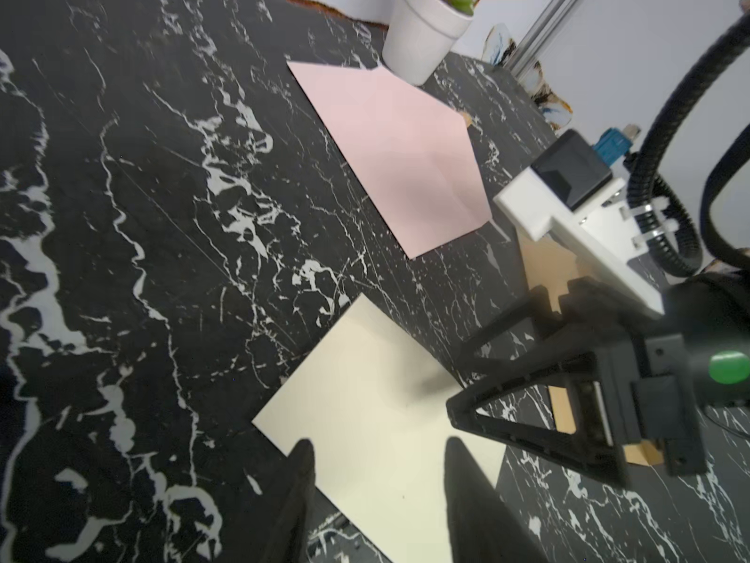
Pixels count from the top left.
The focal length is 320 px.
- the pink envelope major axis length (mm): 212
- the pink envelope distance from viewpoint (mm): 333
